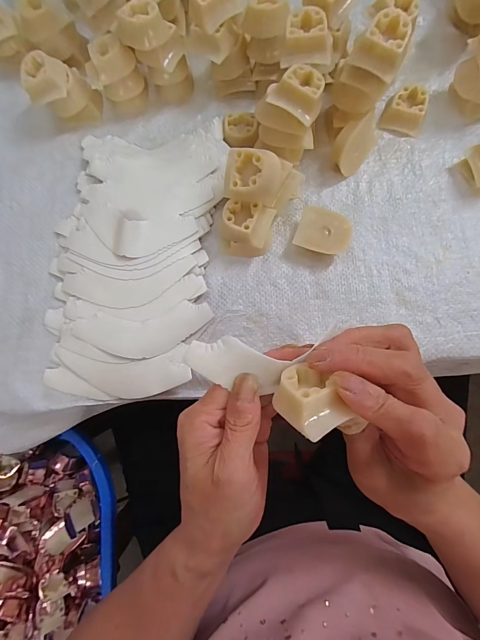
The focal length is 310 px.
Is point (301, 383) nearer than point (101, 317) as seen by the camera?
Yes

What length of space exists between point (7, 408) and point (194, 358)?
20.4 cm

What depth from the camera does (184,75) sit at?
0.31 meters

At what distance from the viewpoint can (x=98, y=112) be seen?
0.32m

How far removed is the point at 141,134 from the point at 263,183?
0.520ft

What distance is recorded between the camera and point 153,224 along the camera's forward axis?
0.912ft

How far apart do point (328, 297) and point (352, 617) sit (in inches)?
9.06

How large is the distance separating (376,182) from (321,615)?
34.7 cm

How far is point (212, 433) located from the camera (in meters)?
0.18

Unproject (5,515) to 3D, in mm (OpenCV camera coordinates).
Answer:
(-292, 243, 391)

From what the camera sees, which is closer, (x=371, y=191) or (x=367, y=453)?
(x=367, y=453)

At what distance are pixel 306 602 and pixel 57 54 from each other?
530 millimetres

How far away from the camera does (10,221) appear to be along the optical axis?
30.3cm

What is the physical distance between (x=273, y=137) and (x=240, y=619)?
370mm

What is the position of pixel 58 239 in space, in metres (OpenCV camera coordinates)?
(-0.172, -0.076, 0.297)

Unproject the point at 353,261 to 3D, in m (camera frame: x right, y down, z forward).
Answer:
(0.103, -0.053, 0.286)

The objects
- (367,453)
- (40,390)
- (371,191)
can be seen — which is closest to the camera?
(367,453)

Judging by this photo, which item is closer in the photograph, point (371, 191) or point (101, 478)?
point (371, 191)

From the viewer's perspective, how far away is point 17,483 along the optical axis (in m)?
0.42

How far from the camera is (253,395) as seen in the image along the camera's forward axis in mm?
173

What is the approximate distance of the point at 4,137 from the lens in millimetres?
323

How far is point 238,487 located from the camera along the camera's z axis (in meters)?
0.16

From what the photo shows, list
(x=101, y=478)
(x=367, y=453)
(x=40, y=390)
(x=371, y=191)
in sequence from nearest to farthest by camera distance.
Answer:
1. (x=367, y=453)
2. (x=40, y=390)
3. (x=371, y=191)
4. (x=101, y=478)
